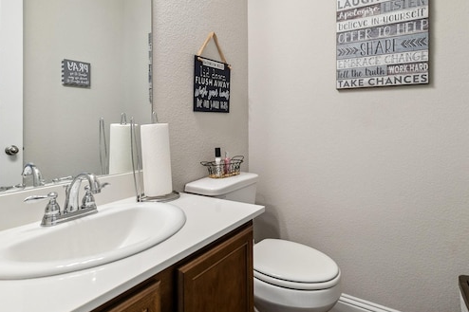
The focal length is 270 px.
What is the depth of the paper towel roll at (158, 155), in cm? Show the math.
Edges: (154, 123), (158, 196)
Physical span ≈ 30.6 cm
Span in the image = √((158 − 154)² + (196 − 123)²) = 73 px
Depth = focal length × physical span ÷ span in the image = 270 × 30.6 ÷ 73 = 113.2 cm
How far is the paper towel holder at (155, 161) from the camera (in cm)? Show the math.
Edges: (146, 124), (159, 201)
Physical span ≈ 34.7 cm
Span in the image = √((159 − 146)² + (201 − 124)²) = 78 px
Depth = focal length × physical span ÷ span in the image = 270 × 34.7 ÷ 78 = 120.1 cm
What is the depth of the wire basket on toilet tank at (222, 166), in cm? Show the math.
Edges: (201, 164), (244, 157)
Physical span ≈ 24.9 cm
Span in the image = √((244 − 201)² + (164 − 157)²) = 44 px
Depth = focal length × physical span ÷ span in the image = 270 × 24.9 ÷ 44 = 152.8 cm
